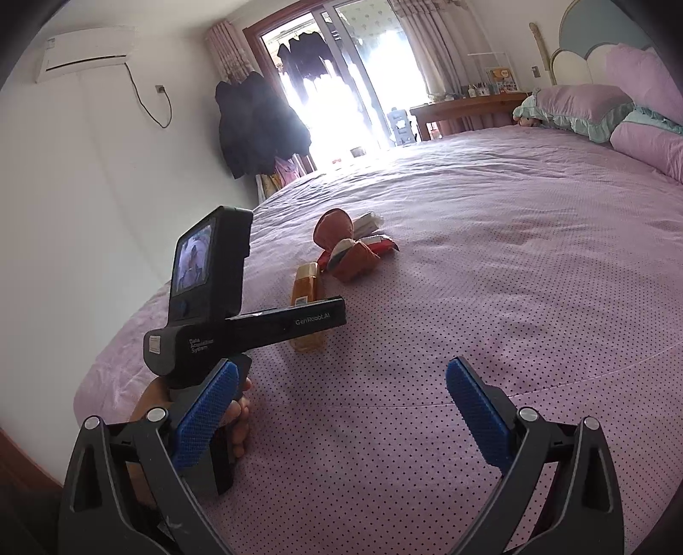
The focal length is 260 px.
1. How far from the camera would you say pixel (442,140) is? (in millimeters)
About 1096 millimeters
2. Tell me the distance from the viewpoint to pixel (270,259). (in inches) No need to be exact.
About 18 inches
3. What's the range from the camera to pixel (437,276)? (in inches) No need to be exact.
About 10 inches
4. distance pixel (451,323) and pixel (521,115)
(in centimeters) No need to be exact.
About 147 centimeters
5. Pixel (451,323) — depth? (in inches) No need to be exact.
About 8 inches
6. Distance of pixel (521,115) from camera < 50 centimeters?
No
